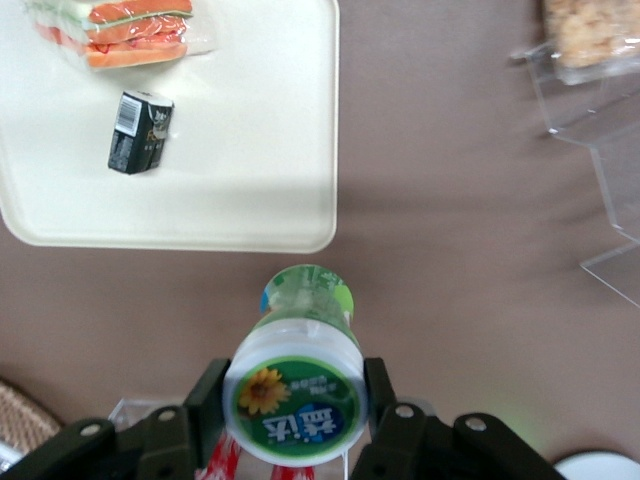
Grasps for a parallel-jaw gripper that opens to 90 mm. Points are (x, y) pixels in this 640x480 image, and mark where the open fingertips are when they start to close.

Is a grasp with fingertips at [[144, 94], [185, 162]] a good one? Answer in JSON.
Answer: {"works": false, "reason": "finger_hits_object"}

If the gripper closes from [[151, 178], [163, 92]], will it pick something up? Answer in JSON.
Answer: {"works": false, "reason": "blocked"}

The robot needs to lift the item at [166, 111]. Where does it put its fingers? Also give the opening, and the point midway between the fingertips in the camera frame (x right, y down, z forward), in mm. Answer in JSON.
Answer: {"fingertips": [[108, 123], [180, 142]], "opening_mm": 73, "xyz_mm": [-177, -106, 377]}

